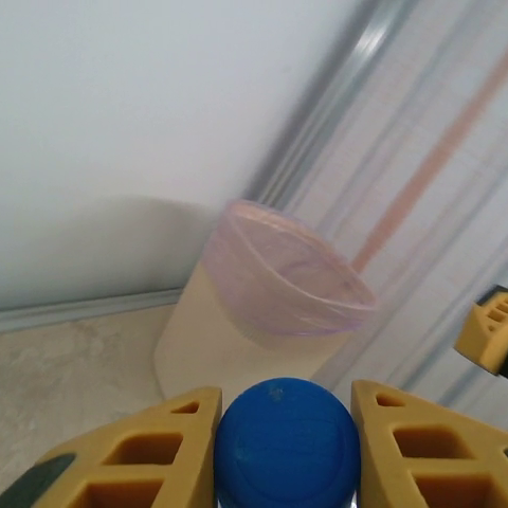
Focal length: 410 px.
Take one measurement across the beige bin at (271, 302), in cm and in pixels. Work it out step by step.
True span ≈ 24.1 cm
Edges: (186, 286), (329, 356)
Apparent span = √((329 − 186)² + (356 − 286)²) = 159 px
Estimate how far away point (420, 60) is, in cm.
80.0
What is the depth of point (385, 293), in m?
0.842
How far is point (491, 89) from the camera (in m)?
0.743
